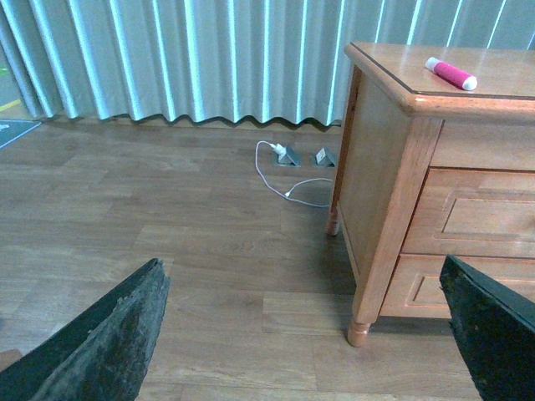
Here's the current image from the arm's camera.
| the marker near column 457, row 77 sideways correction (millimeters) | right: 220 |
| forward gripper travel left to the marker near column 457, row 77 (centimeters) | 34.3 |
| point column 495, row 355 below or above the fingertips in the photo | below |
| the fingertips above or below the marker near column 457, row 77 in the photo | below |
